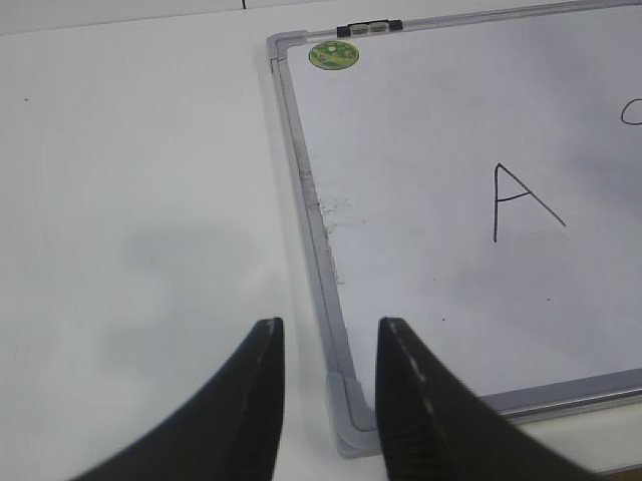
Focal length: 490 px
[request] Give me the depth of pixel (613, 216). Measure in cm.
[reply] 39 centimeters
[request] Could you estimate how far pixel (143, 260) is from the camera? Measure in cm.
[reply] 39 centimeters
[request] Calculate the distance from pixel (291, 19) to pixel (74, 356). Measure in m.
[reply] 0.45 meters
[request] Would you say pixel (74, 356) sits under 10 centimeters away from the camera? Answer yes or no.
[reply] no
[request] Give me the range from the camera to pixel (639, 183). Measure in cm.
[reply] 41 centimeters
